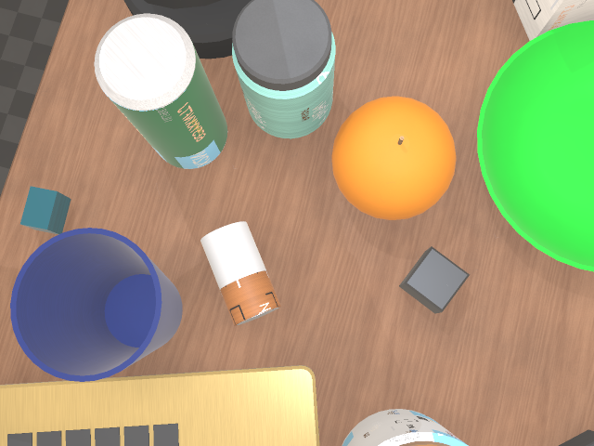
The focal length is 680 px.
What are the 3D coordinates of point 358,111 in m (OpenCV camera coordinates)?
(0.038, -0.070, 0.422)

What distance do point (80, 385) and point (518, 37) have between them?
15.17 inches

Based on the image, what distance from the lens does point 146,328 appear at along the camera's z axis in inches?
17.90

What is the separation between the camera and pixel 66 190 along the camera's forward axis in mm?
476

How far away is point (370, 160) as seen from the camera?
402 millimetres

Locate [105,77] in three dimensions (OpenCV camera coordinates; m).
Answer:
(-0.098, -0.074, 0.347)

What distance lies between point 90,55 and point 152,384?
0.239 m

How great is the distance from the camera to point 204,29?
45.5 cm

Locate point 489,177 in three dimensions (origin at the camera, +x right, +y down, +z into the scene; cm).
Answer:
(12.5, -2.9, 43.8)

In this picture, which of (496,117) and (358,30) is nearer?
(496,117)

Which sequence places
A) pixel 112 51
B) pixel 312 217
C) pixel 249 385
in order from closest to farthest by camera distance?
pixel 112 51, pixel 249 385, pixel 312 217

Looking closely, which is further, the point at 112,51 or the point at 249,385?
the point at 249,385

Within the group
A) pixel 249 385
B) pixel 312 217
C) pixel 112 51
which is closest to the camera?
pixel 112 51

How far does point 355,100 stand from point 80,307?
9.13 inches

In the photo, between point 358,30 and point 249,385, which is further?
point 358,30

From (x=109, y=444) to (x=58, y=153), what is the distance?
0.203 meters

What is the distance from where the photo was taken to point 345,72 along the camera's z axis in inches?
19.04

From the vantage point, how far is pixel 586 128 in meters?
0.467

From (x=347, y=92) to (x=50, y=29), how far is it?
96.9cm

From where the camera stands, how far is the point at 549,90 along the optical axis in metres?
0.470

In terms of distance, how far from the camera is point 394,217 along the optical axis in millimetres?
424

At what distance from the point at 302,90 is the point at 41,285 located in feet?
0.598

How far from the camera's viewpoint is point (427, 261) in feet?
1.411
